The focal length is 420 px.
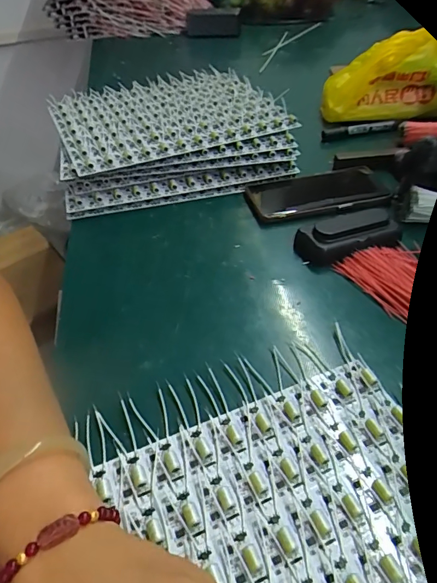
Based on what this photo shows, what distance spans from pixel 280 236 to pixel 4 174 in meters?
1.361

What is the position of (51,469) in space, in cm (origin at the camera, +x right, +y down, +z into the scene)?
(-8.8, 9.3, 21.8)

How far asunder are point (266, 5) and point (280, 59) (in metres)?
0.255

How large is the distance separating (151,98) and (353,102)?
299 millimetres

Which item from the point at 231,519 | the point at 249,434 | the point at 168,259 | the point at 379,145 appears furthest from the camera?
the point at 379,145

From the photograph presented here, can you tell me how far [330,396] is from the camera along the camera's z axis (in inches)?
12.10

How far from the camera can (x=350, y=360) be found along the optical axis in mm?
331

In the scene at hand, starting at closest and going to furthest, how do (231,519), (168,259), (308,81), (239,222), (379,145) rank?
1. (231,519)
2. (168,259)
3. (239,222)
4. (379,145)
5. (308,81)

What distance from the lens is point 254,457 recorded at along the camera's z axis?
277 mm

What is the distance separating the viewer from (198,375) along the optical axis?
12.68 inches

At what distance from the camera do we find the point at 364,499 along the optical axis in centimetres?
25.7

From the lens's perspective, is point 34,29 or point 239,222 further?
point 34,29

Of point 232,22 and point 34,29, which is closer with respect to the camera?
point 232,22

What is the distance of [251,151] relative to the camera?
0.518 meters

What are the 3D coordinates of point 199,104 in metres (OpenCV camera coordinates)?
(-0.027, -0.269, 0.595)

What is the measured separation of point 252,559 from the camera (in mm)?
230

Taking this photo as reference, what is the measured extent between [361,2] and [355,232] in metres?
0.908

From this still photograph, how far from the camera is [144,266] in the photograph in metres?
0.422

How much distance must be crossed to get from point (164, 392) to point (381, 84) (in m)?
0.546

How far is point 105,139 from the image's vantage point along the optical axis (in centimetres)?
52.5

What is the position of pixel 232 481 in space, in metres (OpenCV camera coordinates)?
(0.009, 0.122, 0.268)

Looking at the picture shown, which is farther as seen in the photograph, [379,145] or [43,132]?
[43,132]

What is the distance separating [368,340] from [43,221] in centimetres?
122.6
